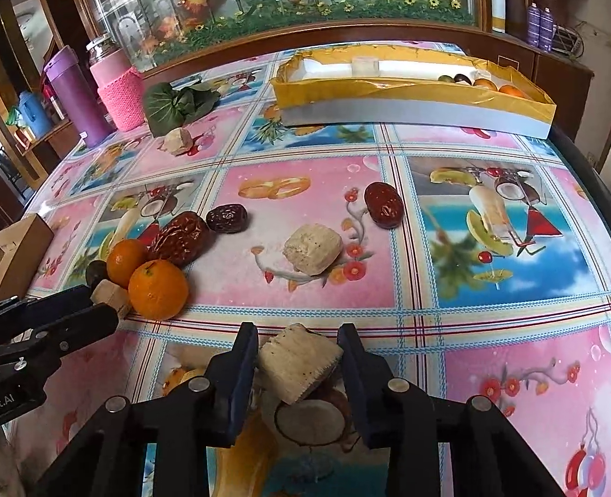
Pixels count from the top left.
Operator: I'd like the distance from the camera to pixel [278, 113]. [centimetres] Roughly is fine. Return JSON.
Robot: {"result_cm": 29}
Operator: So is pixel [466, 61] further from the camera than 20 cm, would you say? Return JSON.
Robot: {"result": true}
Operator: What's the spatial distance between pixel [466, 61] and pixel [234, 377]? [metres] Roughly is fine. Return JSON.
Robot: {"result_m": 0.47}
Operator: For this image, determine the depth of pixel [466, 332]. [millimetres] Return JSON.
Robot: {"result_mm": 118}
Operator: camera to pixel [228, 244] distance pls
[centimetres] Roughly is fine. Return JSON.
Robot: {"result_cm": 18}
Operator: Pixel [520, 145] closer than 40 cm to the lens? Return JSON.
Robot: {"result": true}
